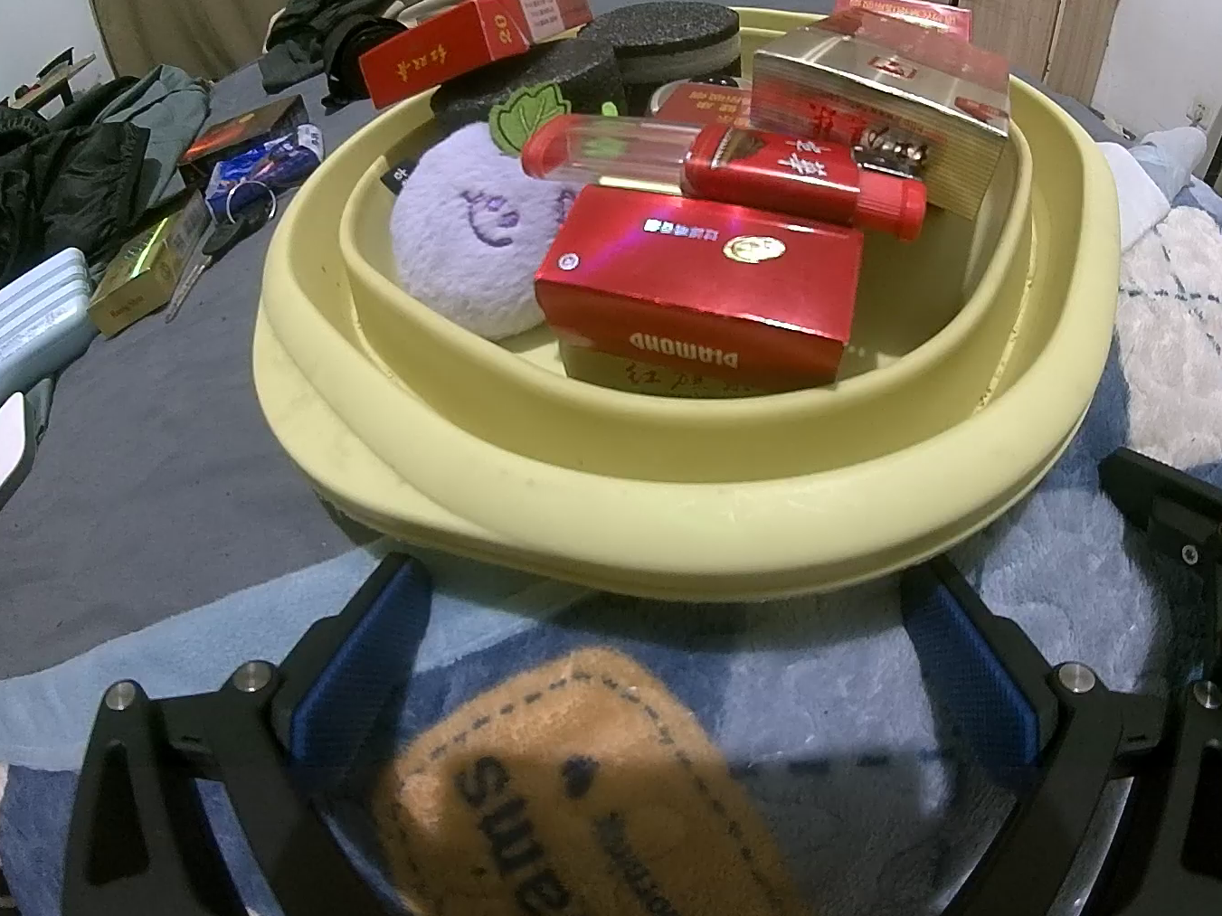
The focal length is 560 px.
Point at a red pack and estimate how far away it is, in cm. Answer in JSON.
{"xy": [705, 288], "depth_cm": 9.0}
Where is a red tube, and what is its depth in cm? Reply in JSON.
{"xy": [736, 165], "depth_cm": 9.4}
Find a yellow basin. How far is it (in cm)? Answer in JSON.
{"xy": [449, 439], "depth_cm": 8.6}
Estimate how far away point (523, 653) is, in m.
0.097
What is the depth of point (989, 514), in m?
0.076
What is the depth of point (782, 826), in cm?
7.5
